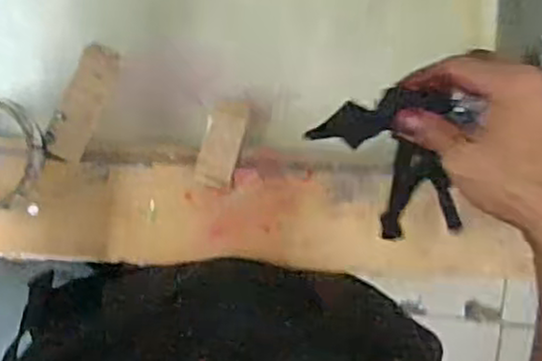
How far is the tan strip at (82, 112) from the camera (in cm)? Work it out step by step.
Endpoints: (108, 47), (58, 164)
True size ≈ 9.9 cm
Apparent size = √((108 − 58)² + (164 − 47)²) = 127 px
Focal length ≈ 710 px
Depth = focal length × true size / apparent size = 710 × 9.9 / 127 = 55.3 cm
